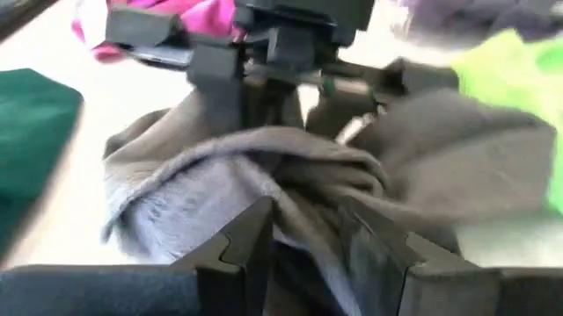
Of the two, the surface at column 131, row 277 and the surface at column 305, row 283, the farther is the surface at column 305, row 283.
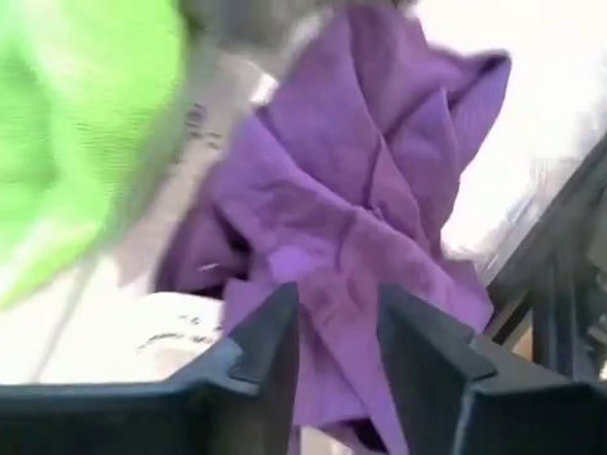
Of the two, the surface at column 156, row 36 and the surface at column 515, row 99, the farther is the surface at column 515, row 99.
